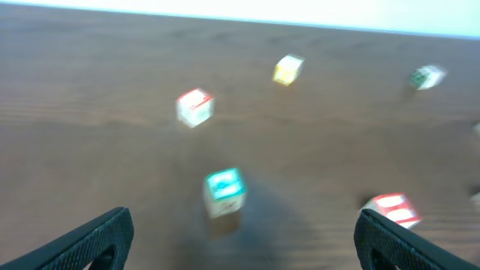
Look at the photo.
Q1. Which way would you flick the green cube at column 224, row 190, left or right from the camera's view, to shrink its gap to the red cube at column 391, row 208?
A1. right

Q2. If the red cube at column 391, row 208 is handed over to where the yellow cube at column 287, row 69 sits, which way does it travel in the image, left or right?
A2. left

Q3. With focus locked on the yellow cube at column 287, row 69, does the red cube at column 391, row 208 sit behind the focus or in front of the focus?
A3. in front of the focus

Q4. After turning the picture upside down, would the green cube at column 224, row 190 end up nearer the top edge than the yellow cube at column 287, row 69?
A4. yes

